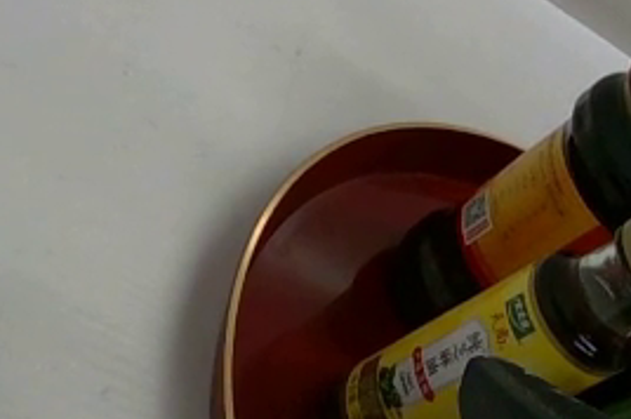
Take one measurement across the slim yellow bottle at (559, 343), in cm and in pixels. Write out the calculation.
True size ≈ 3.5 cm
Endpoints: (519, 271), (583, 386)
Size in pixels = √((583 − 519)² + (386 − 271)²) = 132 px
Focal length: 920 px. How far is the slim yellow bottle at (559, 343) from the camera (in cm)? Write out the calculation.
Depth = focal length × true size / size in pixels = 920 × 3.5 / 132 = 24.4 cm
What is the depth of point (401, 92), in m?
0.443
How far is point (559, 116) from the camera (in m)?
0.505
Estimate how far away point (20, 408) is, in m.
0.275
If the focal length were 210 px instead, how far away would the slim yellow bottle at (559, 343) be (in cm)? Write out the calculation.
Depth = focal length × true size / size in pixels = 210 × 3.5 / 132 = 5.6 cm
